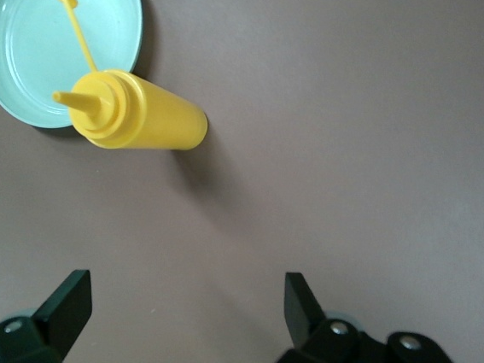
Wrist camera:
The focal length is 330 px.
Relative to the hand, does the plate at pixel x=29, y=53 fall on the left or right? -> Left, as far as I can tell.
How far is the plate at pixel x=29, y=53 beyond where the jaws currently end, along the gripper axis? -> 224 millimeters more.
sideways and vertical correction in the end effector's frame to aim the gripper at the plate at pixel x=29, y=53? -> It's 192 millimeters left and 154 millimeters up.
